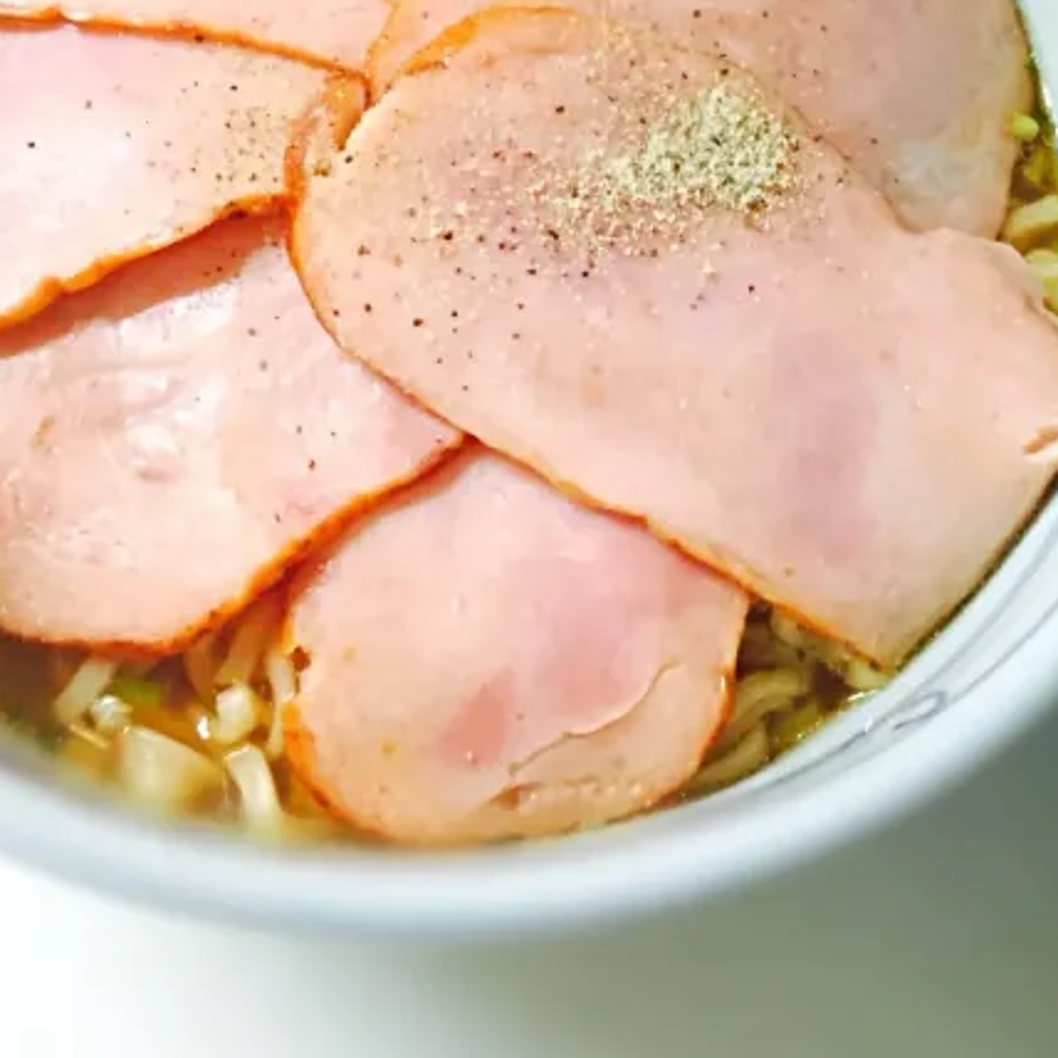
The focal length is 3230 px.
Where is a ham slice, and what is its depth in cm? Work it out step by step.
Position in the image: (693, 322)
Edge pixels: (359, 129), (1034, 507)
Span in pixels = sqrt((1034 - 359)^2 + (507 - 129)^2) = 774 px
Physical span ≈ 8.8 cm
Distance from the camera = focal length * physical span / span in pixels = 3230 * 8.8 / 774 = 36.7 cm
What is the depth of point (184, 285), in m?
0.36
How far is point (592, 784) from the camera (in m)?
0.35
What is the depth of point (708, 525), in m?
0.36
